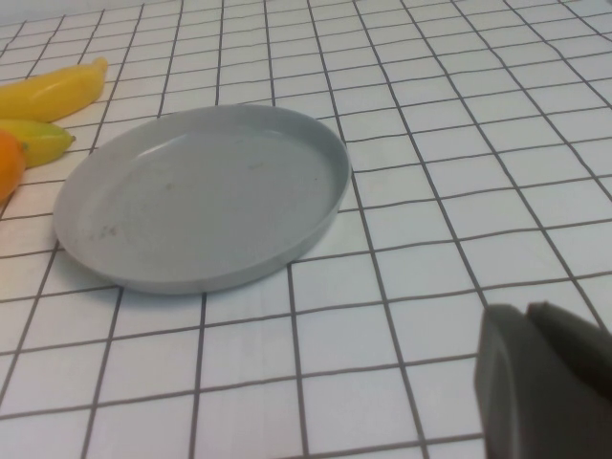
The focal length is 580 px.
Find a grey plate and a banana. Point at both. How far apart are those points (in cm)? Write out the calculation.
Grey plate: at (203, 200), depth ≈ 38.9 cm
Banana: at (45, 98), depth ≈ 47.9 cm
Difference across the image ≈ 17.0 cm
Depth difference = 47.9 − 38.9 = 9.0 cm
Straight-line distance = √(difference across the image² + depth difference²) = √(17.0² + 9.0²) = 19.2 cm
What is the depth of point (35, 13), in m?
0.71
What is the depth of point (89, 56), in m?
0.60
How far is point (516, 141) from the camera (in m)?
0.41
